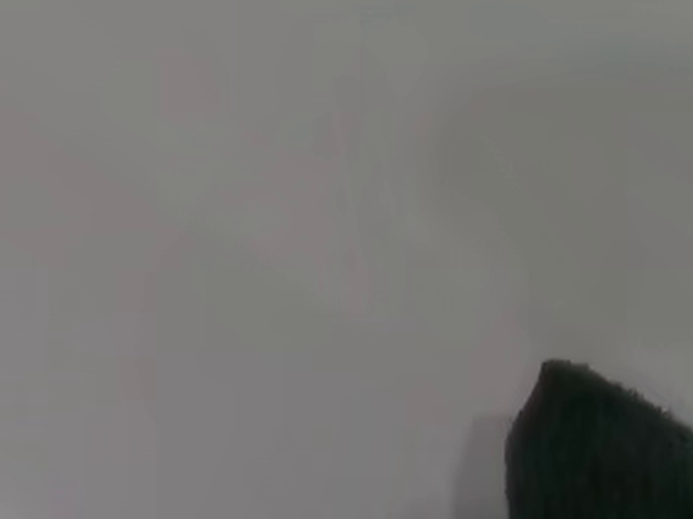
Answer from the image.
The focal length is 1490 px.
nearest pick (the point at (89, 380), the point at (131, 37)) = point at (89, 380)
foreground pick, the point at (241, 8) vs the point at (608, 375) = point at (608, 375)
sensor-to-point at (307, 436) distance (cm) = 23.3
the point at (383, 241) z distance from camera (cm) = 25.3
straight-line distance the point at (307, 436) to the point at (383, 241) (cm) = 3.9
